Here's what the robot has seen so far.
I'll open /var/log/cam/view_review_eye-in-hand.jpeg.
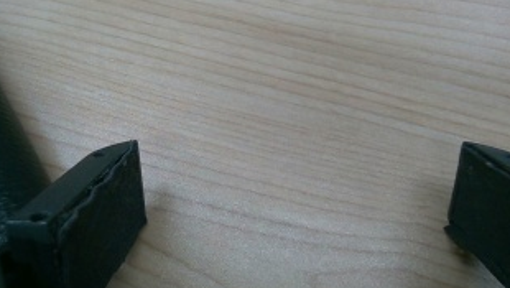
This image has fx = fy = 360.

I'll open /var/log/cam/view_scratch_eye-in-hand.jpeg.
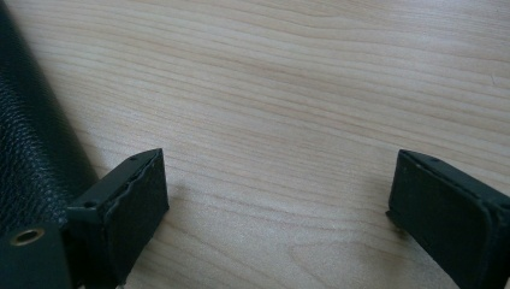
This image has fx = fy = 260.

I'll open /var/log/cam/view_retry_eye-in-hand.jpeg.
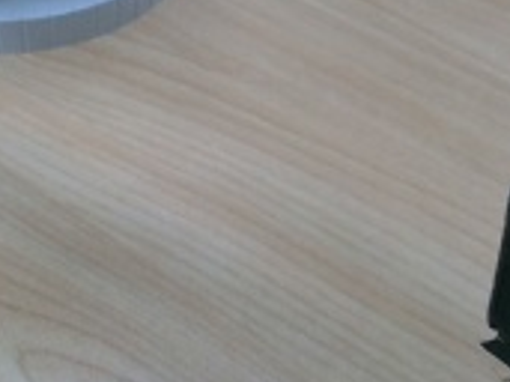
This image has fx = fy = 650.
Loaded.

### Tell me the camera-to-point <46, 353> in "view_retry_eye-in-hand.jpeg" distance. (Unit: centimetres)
16.7 centimeters

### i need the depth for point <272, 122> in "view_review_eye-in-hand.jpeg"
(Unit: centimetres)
11.1 centimeters

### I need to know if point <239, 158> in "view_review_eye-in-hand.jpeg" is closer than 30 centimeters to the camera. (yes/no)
Yes

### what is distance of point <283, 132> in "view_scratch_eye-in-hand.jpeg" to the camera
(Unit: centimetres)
11.2 centimeters

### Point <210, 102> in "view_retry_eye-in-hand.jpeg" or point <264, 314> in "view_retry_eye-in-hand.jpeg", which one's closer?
Point <264, 314> in "view_retry_eye-in-hand.jpeg"

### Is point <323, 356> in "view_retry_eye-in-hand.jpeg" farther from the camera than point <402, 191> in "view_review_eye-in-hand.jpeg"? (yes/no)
Yes

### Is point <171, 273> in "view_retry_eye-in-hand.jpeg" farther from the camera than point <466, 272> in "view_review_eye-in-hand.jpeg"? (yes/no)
Yes

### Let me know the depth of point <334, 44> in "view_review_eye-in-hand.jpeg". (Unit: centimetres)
12.5 centimeters

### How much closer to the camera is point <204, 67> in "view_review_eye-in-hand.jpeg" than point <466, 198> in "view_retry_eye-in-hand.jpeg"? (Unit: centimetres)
11.1 centimeters

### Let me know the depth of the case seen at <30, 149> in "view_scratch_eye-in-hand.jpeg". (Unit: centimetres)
8.4 centimeters

